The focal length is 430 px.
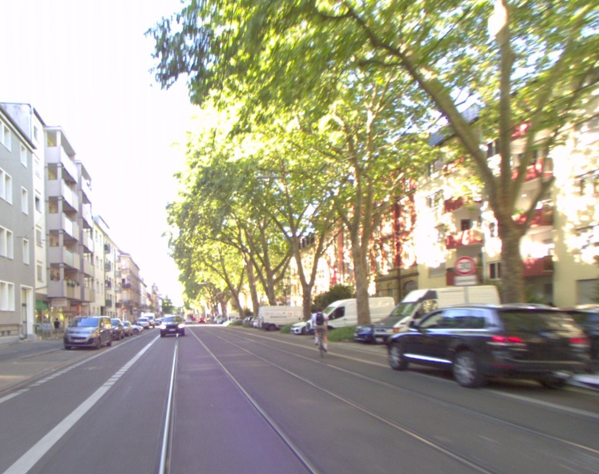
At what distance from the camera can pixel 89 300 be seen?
42.4 meters

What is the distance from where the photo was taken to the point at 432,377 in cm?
1249

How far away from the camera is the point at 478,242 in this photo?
3447cm

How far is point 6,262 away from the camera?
2266 centimetres

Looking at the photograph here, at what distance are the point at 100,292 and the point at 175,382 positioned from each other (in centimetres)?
4785

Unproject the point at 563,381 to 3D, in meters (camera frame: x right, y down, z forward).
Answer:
(4.44, 2.62, 8.68)

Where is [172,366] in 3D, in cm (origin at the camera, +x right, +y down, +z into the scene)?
(-409, 415, 1305)

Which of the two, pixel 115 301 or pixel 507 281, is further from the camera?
pixel 115 301

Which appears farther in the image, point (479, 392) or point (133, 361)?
point (133, 361)

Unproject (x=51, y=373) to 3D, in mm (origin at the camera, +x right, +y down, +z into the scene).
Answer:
(-8322, 4446, 12459)

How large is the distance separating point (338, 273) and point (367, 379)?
156 ft

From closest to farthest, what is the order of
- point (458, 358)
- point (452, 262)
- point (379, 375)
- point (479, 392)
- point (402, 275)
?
point (479, 392) → point (458, 358) → point (379, 375) → point (452, 262) → point (402, 275)

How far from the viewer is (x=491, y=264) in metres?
34.0

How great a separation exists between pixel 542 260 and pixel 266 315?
2074 cm

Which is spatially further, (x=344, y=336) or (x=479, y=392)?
(x=344, y=336)

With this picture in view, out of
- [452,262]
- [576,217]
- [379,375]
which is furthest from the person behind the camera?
[452,262]

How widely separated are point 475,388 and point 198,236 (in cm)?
4203

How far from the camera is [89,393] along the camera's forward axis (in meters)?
8.61

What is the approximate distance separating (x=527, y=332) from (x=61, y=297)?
34618 mm

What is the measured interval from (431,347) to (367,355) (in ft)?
30.1

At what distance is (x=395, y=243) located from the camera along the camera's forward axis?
4596 cm

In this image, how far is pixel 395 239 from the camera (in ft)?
152

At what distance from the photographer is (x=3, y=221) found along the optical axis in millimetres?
22870
